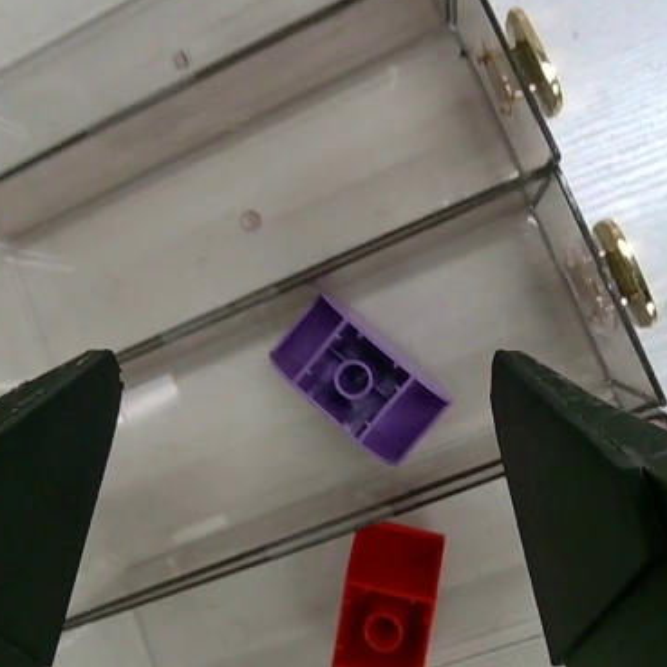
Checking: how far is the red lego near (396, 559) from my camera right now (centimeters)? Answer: 24.7 centimeters.
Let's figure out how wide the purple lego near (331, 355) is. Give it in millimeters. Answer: 32 millimeters.
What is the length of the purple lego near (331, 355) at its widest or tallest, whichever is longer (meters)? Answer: 0.061 meters.
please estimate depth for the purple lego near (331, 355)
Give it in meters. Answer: 0.255 meters.
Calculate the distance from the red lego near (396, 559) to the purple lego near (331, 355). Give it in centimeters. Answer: 7.5 centimeters.
